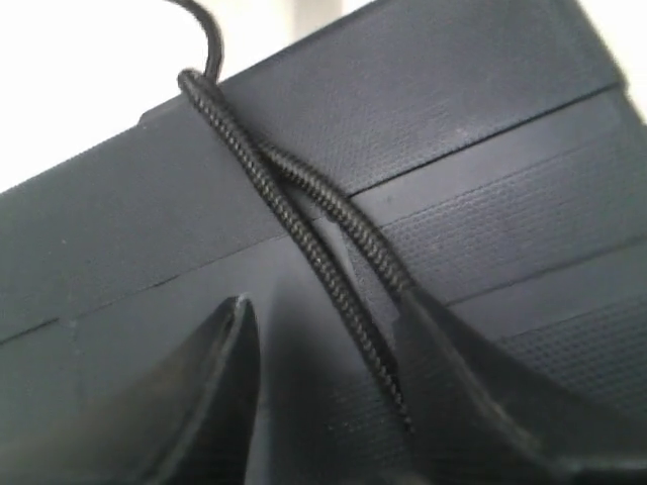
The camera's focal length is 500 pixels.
sensor-to-spot at [275, 282] distance:
0.144 meters
distance camera to the spot at [38, 218]:
0.185 meters
the spot at [209, 234] or the spot at [513, 160] in front:
The spot at [513, 160]
d(the spot at [209, 234], the spot at [52, 238]):
0.066 meters
sensor-to-spot at [97, 38] distance:
0.292 meters
the spot at [52, 238] observed depth:
0.180 meters
depth of the spot at [377, 259]:
0.132 meters
